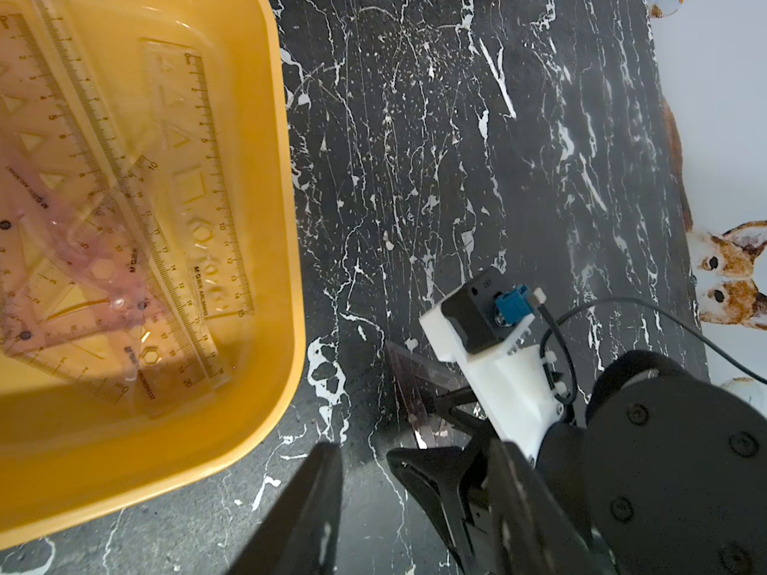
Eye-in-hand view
1. How far back from the lens is the stencil ruler located at (197, 190)? Reply in plain English.
Looking through the camera, the stencil ruler located at (197, 190) is about 23.5 centimeters away.
2. Please tell me how long the stencil ruler located at (197, 190) is. Reply in plain English.
In real life, the stencil ruler located at (197, 190) is about 15.5 centimeters long.
